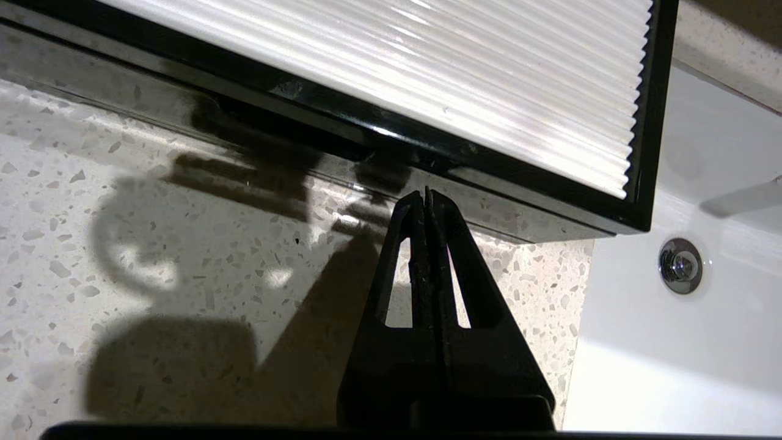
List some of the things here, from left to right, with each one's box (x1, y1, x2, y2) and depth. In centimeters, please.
white ribbed box: [102, 0, 652, 199], 11.9 cm
white sink: [564, 67, 782, 436], 37.8 cm
metal sink drain: [659, 238, 703, 295], 41.1 cm

